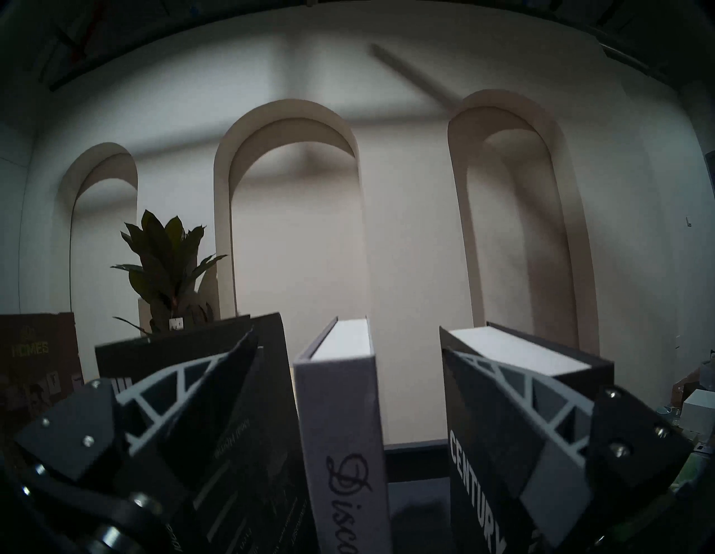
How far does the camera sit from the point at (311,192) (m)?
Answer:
Somewhere near 1.593 meters.
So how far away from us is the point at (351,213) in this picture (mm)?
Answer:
Around 1584 millimeters.
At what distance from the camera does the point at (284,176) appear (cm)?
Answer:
The point at (284,176) sits about 159.9 centimeters away.
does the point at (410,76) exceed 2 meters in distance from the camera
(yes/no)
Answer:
No.
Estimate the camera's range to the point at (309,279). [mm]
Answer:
1563 millimeters or so.
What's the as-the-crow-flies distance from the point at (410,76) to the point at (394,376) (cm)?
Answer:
167.4 centimeters
